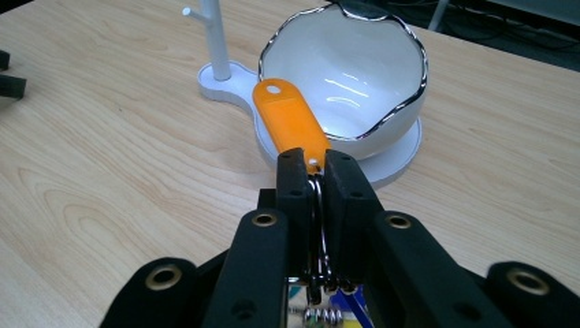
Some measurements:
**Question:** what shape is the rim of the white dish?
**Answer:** roundish with a wavy edge

**Question:** Give me the range from the camera to the spot at pixel (248, 71). In inches, please. Number only.
**Answer:** 13.9

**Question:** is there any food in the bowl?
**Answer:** no, the bowl looks empty.

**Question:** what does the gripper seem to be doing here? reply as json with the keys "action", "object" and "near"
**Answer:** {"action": "holding, maybe about to place or hang", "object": "orange tag-like item with metal attached", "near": "white bowl on a stand"}

